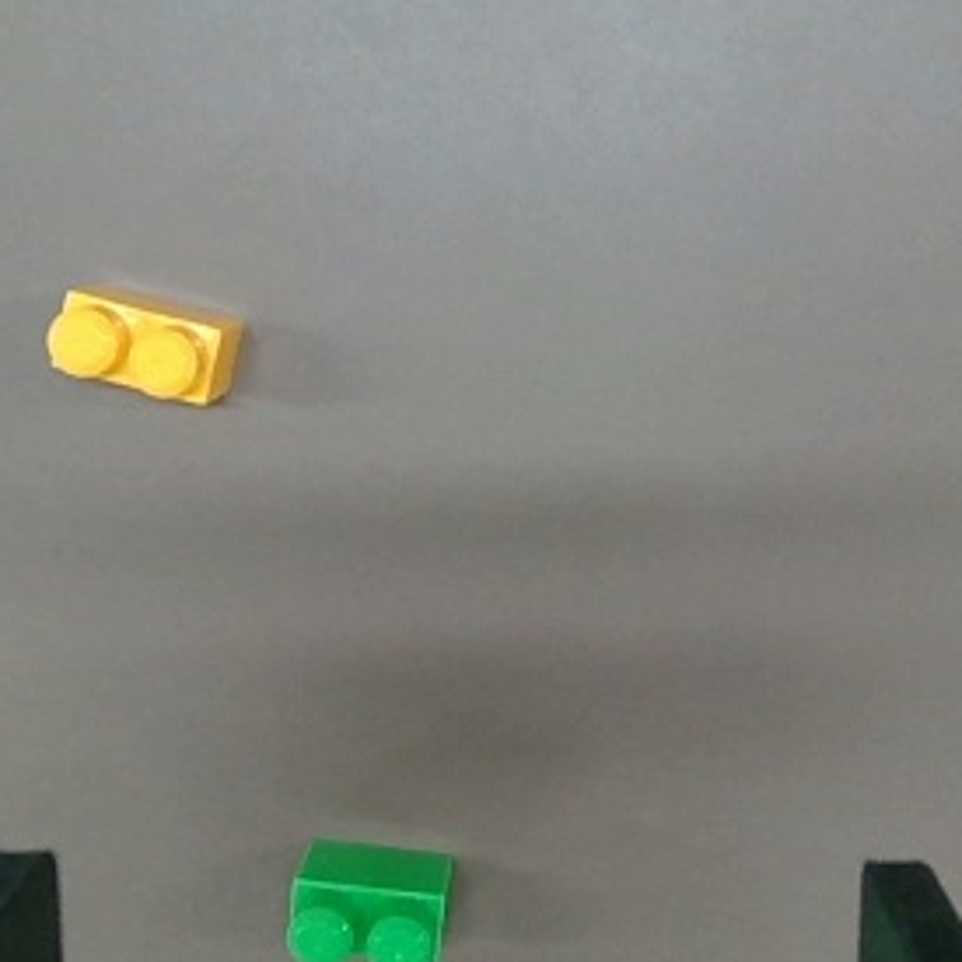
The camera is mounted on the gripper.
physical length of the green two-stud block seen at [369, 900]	6 centimeters
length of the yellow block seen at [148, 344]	7 centimeters
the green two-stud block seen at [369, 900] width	4 centimeters
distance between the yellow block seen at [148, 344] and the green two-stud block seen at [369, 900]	24 centimeters
